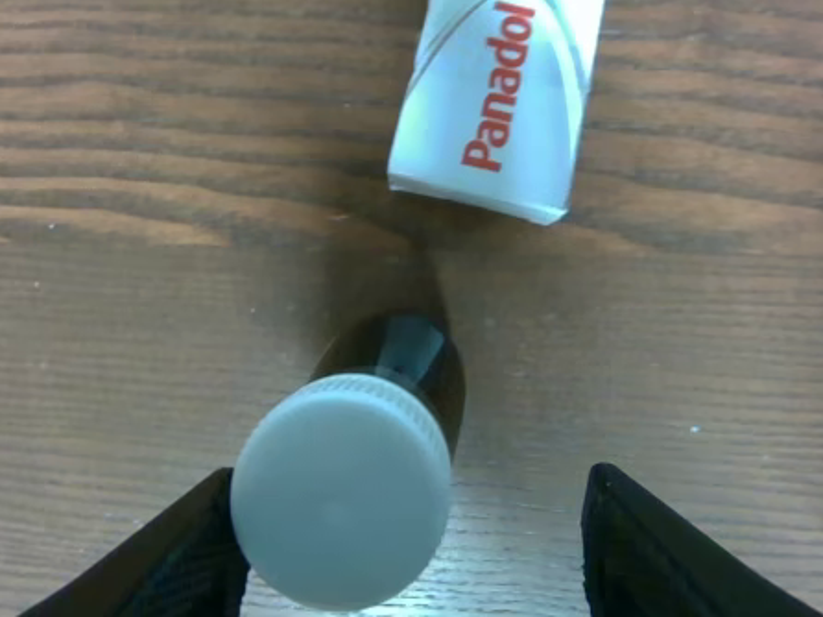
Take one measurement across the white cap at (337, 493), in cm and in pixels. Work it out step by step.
Actual size ~ 2.9 cm
Endpoints: (231, 493), (449, 493)
Size in the image = 449 - 231 = 218 px
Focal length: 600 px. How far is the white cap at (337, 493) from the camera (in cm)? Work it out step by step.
Distance from the camera = focal length * actual size / size in the image = 600 * 2.9 / 218 = 8.0 cm
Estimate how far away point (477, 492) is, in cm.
18.6
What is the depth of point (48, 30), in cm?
20.6
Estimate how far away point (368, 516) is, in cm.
7.7
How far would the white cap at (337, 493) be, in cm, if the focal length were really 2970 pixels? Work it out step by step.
Distance from the camera = focal length * actual size / size in the image = 2970 * 2.9 / 218 = 39.5 cm
